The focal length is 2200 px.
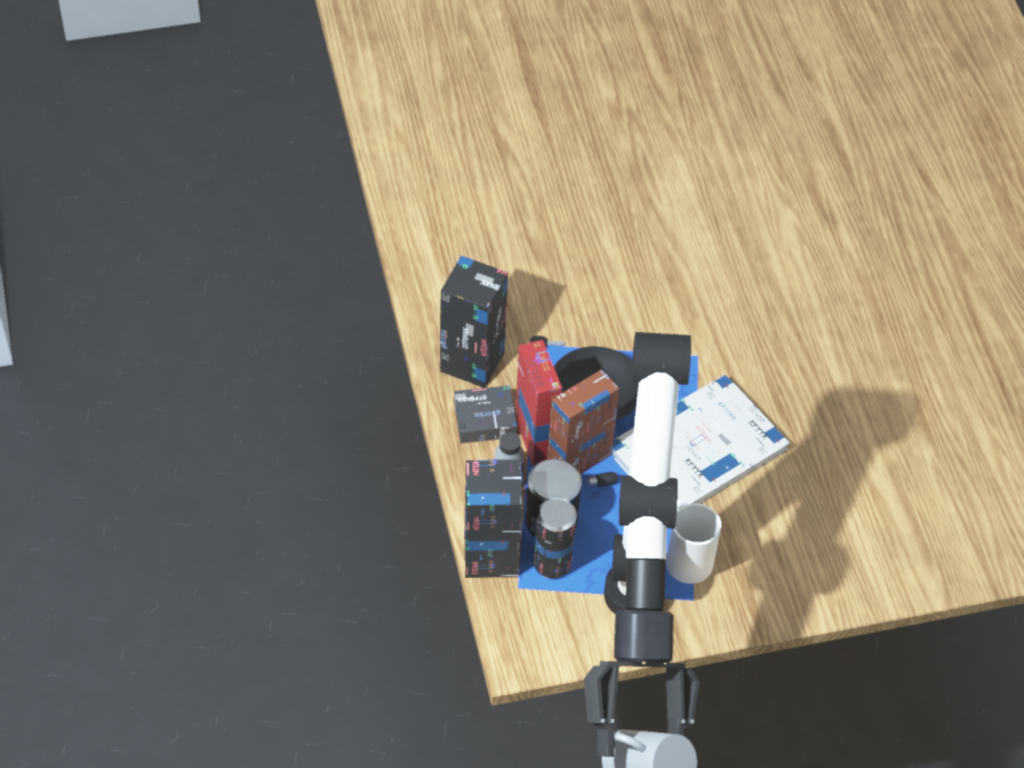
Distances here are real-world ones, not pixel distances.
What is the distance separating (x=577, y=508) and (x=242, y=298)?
1324 mm

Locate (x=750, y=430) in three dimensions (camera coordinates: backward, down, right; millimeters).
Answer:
(-3196, 68, 346)

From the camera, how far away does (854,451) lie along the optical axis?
320.4 centimetres

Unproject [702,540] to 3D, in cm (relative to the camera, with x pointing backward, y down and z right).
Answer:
(-308.0, 21.9, 26.7)

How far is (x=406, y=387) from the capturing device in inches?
160.45

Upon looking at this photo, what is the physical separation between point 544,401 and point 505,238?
454 millimetres

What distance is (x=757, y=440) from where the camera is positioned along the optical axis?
3186 mm

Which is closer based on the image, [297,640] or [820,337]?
[820,337]

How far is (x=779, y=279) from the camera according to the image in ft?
11.113

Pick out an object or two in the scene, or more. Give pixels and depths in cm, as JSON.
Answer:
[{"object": "mug", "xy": [650, 751], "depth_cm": 265.3}, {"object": "can", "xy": [554, 538], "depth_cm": 296.8}]

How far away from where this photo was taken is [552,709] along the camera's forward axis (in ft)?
12.127

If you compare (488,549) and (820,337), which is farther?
(820,337)

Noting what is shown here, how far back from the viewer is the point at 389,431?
13.178 ft

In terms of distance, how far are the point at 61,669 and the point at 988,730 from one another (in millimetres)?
1564

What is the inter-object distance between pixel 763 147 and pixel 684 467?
2.147 feet

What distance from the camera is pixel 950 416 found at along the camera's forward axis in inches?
127.78

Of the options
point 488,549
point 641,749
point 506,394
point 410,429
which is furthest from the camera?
point 410,429

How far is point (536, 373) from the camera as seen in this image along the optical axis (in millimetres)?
3041
